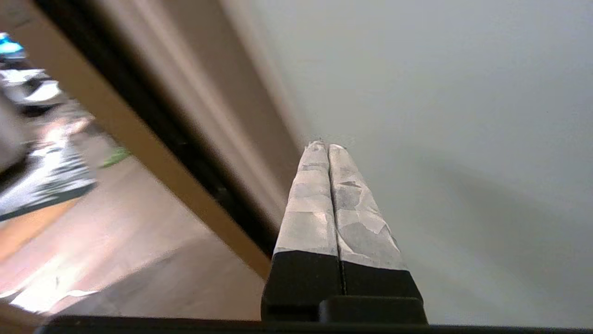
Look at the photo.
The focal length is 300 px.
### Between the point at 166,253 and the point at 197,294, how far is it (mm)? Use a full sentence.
The distance from the point at 197,294 to the point at 166,253 is 350 mm.

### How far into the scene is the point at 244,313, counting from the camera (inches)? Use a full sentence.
The point at 244,313 lies at roughly 41.6 in from the camera.

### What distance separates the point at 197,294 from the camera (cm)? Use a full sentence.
The point at 197,294 appears at a camera distance of 122.3 cm.

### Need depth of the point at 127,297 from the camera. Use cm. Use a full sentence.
The distance between the lens and the point at 127,297 is 134.0 cm.

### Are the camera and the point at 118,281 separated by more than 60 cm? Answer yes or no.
Yes

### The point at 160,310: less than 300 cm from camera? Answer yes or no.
Yes

